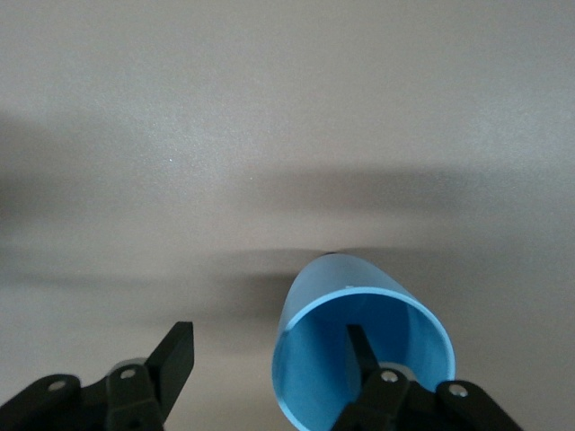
point (242, 317) observed depth: 25.7 cm
the blue cup at (395, 329) observed depth: 21.2 cm
point (490, 203) observed depth: 24.3 cm
point (437, 376) observed depth: 16.0 cm
point (142, 47) observed depth: 22.6 cm
point (201, 303) observed depth: 25.5 cm
